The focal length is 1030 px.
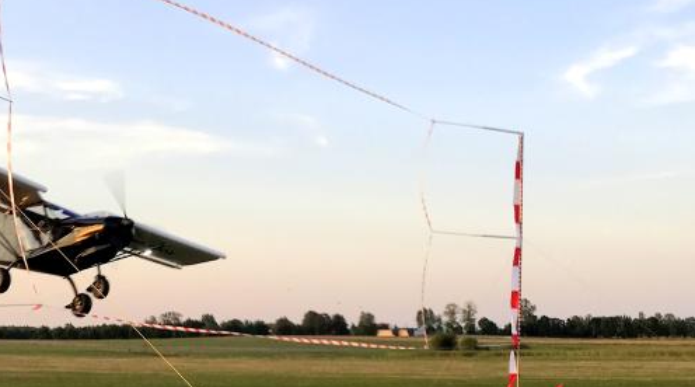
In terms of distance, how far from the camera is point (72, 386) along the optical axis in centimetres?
6424

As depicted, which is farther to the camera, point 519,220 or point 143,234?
point 519,220

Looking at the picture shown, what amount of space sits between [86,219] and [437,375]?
65.4 metres

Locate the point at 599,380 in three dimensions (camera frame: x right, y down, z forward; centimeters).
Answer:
(1716, 1279, 7154)

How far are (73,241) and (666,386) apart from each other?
57399 mm

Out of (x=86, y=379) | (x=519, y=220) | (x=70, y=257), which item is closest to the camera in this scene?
(x=70, y=257)

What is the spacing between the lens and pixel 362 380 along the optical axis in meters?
72.1

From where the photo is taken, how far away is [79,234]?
52.6ft

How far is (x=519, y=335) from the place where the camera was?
2559cm

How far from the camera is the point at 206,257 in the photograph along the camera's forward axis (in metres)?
18.0

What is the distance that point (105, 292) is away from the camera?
562 inches

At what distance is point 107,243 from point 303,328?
17865 millimetres

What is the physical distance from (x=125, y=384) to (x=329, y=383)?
13.3 meters

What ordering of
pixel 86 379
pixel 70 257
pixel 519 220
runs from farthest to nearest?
pixel 86 379
pixel 519 220
pixel 70 257

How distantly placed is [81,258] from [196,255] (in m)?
2.56

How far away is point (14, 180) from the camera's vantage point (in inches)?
644

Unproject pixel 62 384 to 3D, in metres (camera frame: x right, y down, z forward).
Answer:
(-18.46, 12.40, 65.69)

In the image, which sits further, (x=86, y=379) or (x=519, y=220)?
(x=86, y=379)

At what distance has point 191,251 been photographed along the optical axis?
58.2 feet

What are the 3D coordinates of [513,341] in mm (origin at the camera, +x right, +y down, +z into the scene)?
(4053, 3618, 25469)

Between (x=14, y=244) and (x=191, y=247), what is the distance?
10.5 feet

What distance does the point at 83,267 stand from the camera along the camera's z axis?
621 inches
